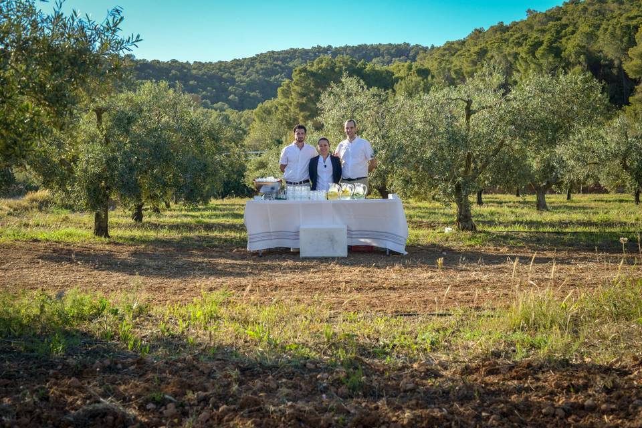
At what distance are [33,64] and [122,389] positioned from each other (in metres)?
3.26

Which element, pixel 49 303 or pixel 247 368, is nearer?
pixel 247 368

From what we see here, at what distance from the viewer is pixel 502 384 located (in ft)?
13.5

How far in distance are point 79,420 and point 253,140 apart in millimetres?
61377

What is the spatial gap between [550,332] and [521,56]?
44.0m

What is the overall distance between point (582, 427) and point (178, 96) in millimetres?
18747

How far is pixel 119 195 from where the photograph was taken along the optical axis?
12984 millimetres

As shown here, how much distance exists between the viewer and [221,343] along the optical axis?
16.3 ft

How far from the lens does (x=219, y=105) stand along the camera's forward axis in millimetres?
76812

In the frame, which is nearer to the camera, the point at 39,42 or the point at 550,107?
the point at 39,42

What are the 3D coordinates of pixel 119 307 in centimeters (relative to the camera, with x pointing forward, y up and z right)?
(603, -95, -205)

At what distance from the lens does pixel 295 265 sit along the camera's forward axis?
31.9ft

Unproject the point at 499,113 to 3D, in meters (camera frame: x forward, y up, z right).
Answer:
(13.54, 2.30, 4.09)

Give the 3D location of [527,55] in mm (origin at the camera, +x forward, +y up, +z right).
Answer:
(44469, 11868, 15481)

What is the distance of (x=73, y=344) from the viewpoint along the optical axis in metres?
4.88

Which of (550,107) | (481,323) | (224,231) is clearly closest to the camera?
(481,323)

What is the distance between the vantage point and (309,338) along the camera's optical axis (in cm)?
501

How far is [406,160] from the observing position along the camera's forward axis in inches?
525

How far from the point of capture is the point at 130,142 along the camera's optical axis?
42.6 ft

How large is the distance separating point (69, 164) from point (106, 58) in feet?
24.9

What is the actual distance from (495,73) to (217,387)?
13.1m

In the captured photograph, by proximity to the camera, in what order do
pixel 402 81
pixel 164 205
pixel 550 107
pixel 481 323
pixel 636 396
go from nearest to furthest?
pixel 636 396 < pixel 481 323 < pixel 550 107 < pixel 164 205 < pixel 402 81

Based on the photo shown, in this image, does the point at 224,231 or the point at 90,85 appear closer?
the point at 90,85
